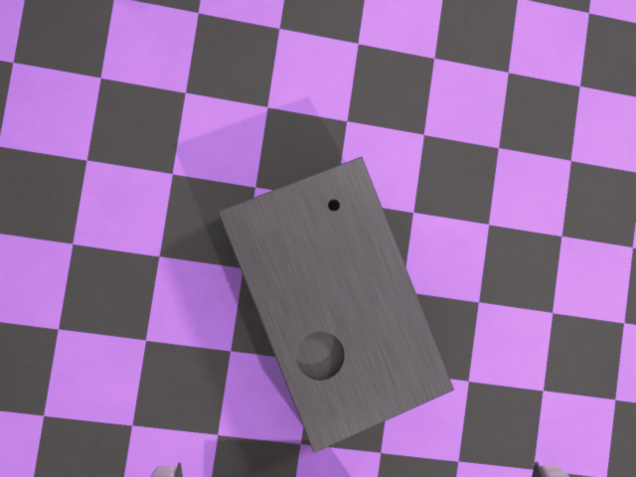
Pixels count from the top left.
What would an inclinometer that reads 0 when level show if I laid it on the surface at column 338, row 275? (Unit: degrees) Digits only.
0

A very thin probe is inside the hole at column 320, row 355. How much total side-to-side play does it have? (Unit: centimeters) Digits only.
2

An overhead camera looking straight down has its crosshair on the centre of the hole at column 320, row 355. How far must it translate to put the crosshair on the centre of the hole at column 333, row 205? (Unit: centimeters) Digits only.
7

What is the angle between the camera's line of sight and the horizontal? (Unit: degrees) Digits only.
83

